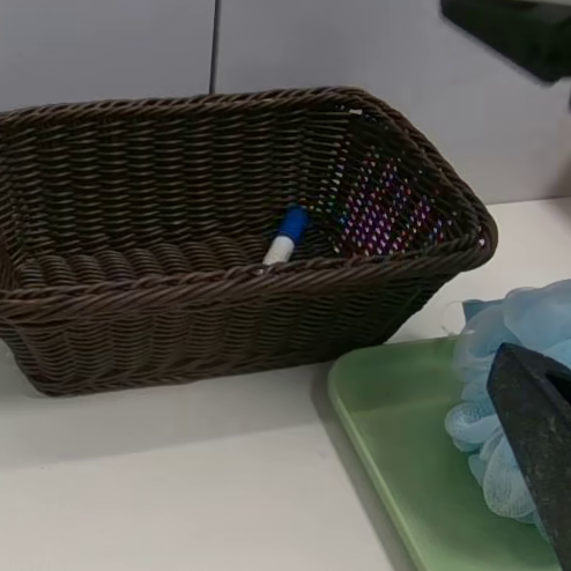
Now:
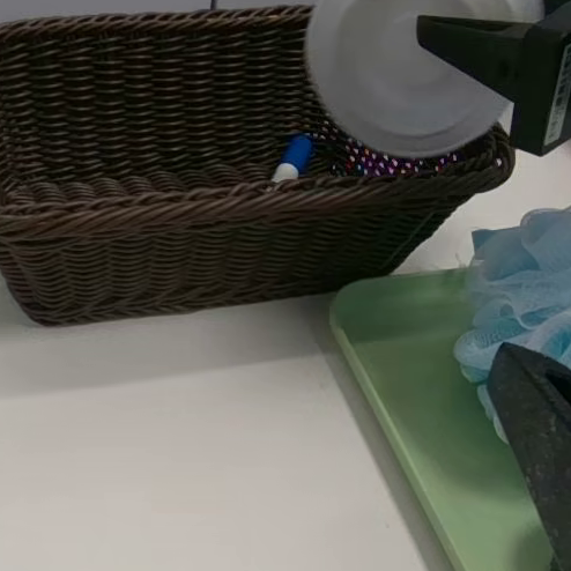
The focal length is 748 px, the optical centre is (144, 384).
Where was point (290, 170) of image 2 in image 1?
[286, 244]
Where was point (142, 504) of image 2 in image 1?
out of view
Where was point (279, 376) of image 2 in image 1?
[277, 445]
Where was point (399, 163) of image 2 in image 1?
[390, 237]
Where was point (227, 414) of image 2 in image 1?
[227, 483]
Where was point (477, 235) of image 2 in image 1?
[468, 305]
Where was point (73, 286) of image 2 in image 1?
[76, 360]
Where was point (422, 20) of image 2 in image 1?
moved
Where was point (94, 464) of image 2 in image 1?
[99, 534]
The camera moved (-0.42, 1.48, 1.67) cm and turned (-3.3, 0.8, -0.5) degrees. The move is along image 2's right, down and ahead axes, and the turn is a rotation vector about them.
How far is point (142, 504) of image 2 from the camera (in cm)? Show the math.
In image 1: out of view, so can't triangulate
Depth ≈ 34.9 cm
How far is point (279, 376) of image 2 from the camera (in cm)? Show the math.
In image 1: (277, 445)
Lens distortion: small
Without the rotation = (277, 445) rotated by (3.3, -0.8, 0.5) degrees = (266, 403)
Shift in y = 403 - 376 = 27 px
Pixels from centre = 403 - 384 = 19 px
Depth = (focal length · move down - pixels from centre · move ahead) / shift = (748 · 1.48 - 19 · 1.67) / 27 = (1107.04 - 31.73) / 27 = 1075.31 / 27 = 39.8 cm
